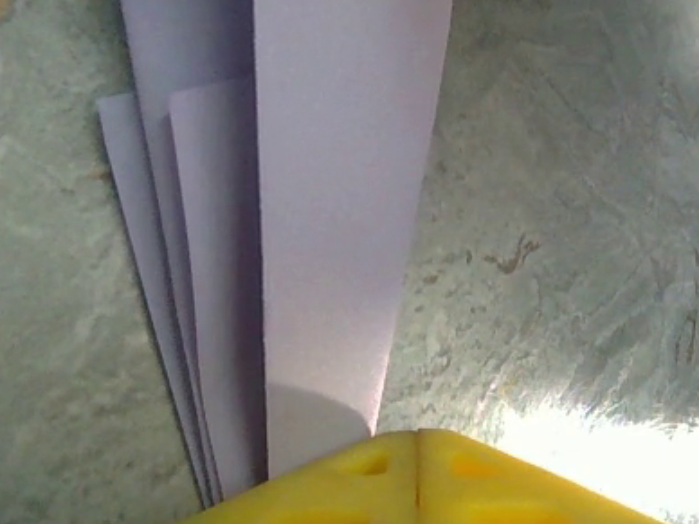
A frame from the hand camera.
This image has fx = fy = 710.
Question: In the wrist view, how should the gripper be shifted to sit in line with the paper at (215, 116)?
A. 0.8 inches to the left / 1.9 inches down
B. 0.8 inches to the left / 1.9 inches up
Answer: B. 0.8 inches to the left / 1.9 inches up

